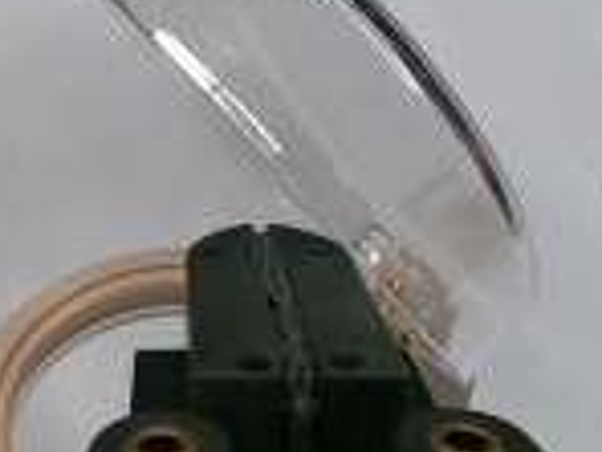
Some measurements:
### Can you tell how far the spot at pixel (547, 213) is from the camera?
329 mm

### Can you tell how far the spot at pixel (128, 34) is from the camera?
395 mm

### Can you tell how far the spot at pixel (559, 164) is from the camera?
348 mm

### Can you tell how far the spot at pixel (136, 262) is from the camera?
177 mm

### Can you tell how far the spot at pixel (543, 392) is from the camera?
274 mm

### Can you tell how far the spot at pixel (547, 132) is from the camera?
363 mm

